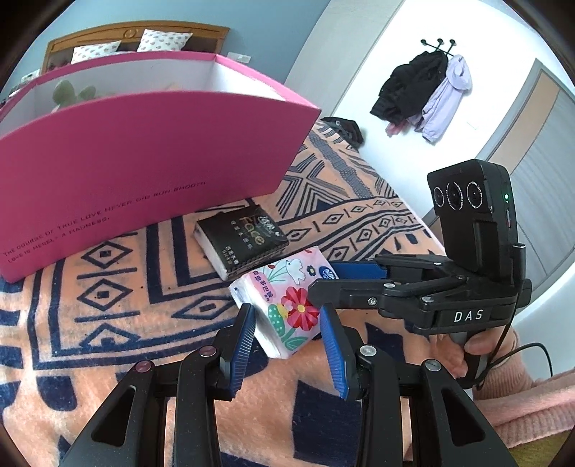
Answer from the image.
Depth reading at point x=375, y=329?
17.8 cm
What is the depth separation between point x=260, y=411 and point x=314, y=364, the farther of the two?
3.4 cm
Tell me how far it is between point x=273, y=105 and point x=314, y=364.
18.6 cm
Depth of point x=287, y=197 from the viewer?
24.5 cm
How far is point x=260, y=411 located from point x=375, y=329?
12.1 cm
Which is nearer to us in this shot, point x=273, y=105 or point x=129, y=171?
Point x=129, y=171
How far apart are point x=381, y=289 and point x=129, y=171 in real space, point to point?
16.5 cm
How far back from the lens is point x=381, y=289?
11.6 cm
